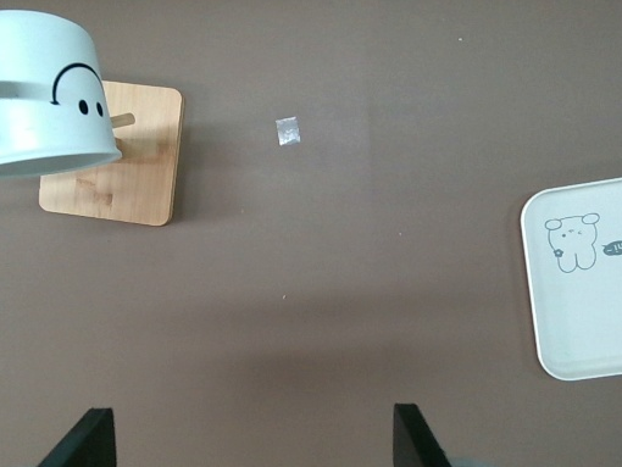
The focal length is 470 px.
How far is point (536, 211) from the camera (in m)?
0.53
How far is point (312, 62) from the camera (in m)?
0.54
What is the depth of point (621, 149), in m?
0.52
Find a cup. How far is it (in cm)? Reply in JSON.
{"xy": [32, 114], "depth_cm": 27.4}
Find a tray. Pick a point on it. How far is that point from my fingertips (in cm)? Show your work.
Where the fingertips would meet: at (257, 416), depth ~ 16.4 cm
Tray: at (598, 238), depth ~ 52.5 cm
Forward = object depth - fingertip depth = 52.5 - 16.4 = 36.1 cm
Right of the fingertips ~ 35.9 cm
Down from the fingertips ~ -6.2 cm
Total distance = sqrt(forward**2 + right**2 + down**2) = sqrt(36.1**2 + 35.9**2 + (-6.2)**2) = 51.3 cm
